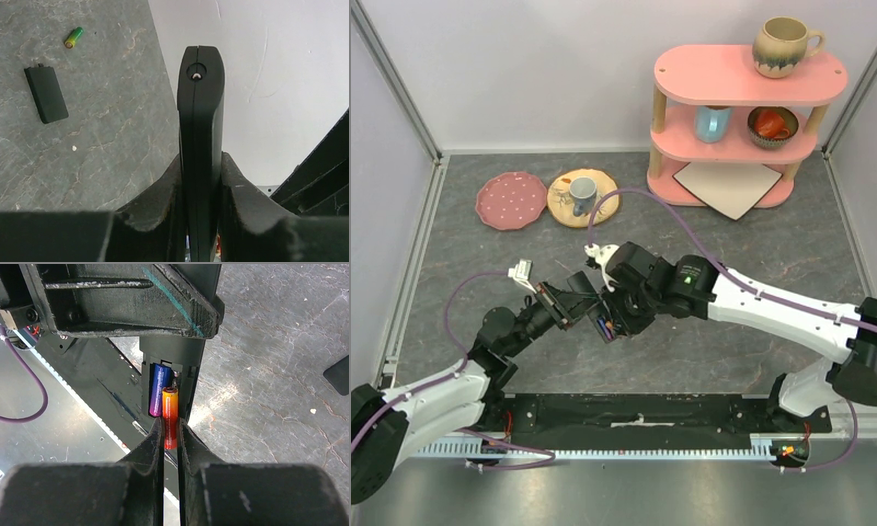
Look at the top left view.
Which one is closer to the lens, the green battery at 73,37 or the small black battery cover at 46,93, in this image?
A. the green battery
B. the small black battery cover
B
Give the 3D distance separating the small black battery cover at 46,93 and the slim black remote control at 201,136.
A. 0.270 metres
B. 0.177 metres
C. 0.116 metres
A
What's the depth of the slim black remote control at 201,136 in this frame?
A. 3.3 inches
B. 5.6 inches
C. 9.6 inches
A
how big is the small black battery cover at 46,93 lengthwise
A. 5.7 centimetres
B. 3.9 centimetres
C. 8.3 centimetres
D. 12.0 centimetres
A
